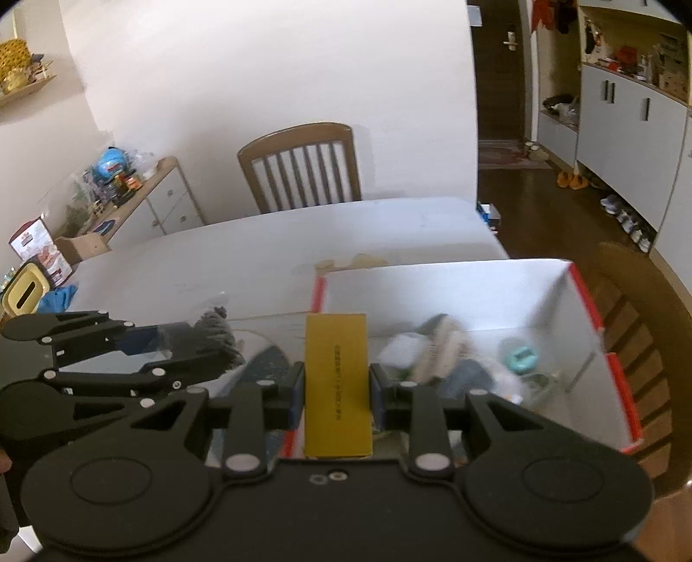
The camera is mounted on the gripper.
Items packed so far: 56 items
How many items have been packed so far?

56 items

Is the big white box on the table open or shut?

Open

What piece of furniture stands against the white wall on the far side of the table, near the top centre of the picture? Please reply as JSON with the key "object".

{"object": "wooden chair"}

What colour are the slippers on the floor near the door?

Orange

What distance separates the spot at pixel (140, 322) from the camera, in inches?

20.4

If I'm looking through this camera, how far away is the flat yellow box located at (337, 381), in inches?

5.1

Can you tell me which is farther away, the wooden chair located at (303, 169) or the open box located at (476, 285)?

wooden chair

